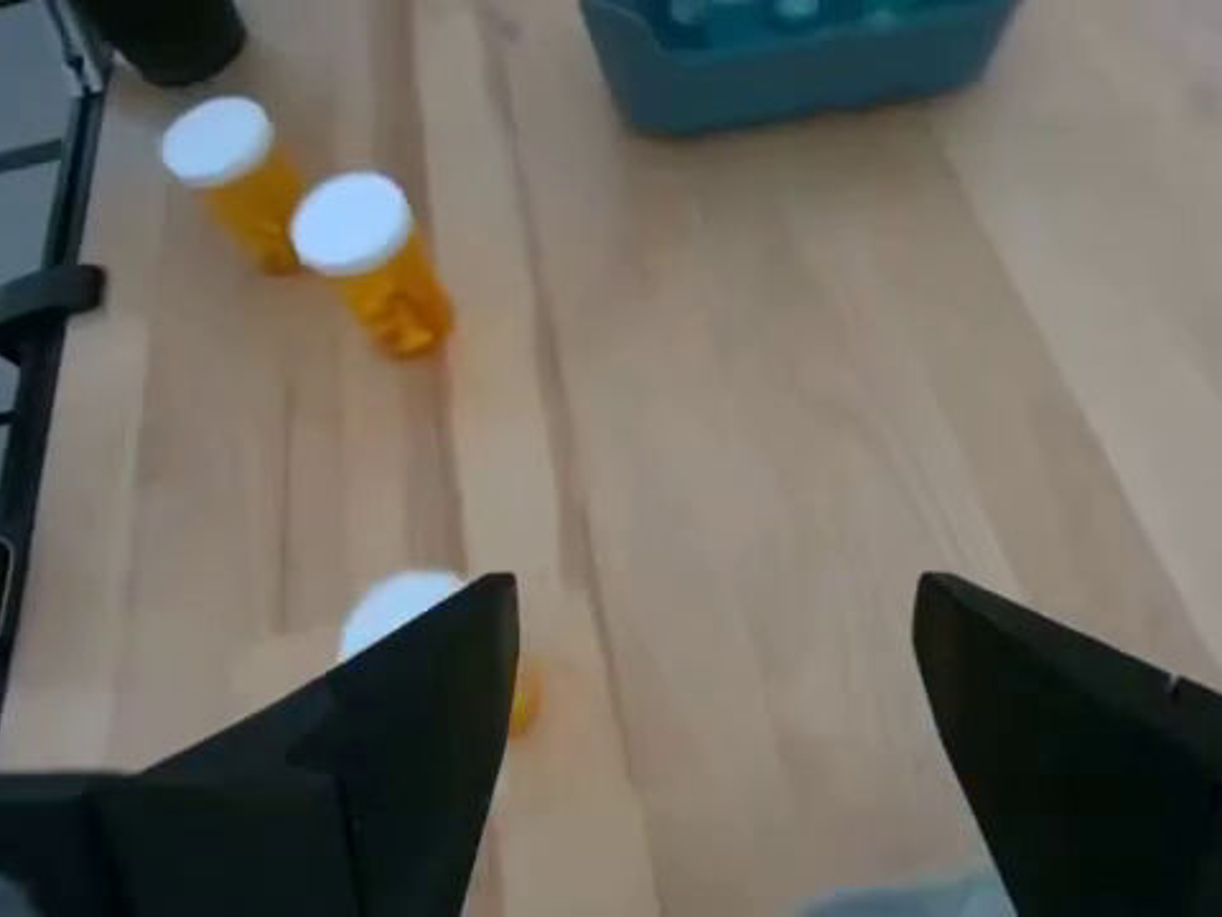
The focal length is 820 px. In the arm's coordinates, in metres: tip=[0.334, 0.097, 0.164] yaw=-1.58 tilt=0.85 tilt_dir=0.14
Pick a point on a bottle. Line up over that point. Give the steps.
Bottle: at (357, 240)
Going straight down, the gripper lands at: (760, 767)
Error right in the picture ≈ -0.133 m
Error up in the picture ≈ 0.175 m
Picture right, in the arm's axes = (cos(yaw), sin(yaw)) = (cos(-1.58), sin(-1.58)) = (-0.009, -1.000)
Picture up, in the arm's axes = (-sin(yaw), cos(yaw)) = (1.000, -0.009)
Move = error right * picture right + error up * picture up = -0.133 * (-0.009, -1.000) + 0.175 * (1.000, -0.009) = (0.176, 0.131) m
Target = tip + move = (0.334, 0.097) + (0.176, 0.131) = (0.510, 0.228) m
Length of the move = sqrt(0.176^2 + 0.131^2) = 0.219 m
Lined up to begin with (within 0.02 m)? 0.219 >= 0.02, so no
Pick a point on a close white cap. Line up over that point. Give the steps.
Close white cap: at (220, 136)
Going straight down, the gripper lands at: (760, 767)
Error right in the picture ≈ -0.202 m
Error up in the picture ≈ 0.239 m
Picture right, in the arm's axes = (cos(yaw), sin(yaw)) = (cos(-1.58), sin(-1.58)) = (-0.009, -1.000)
Picture up, in the arm's axes = (-sin(yaw), cos(yaw)) = (1.000, -0.009)
Move = error right * picture right + error up * picture up = -0.202 * (-0.009, -1.000) + 0.239 * (1.000, -0.009) = (0.241, 0.200) m
Target = tip + move = (0.334, 0.097) + (0.241, 0.200) = (0.575, 0.297) m
Length of the move = sqrt(0.241^2 + 0.200^2) = 0.313 m
Lined up to begin with (within 0.02 m)? 0.313 >= 0.02, so no
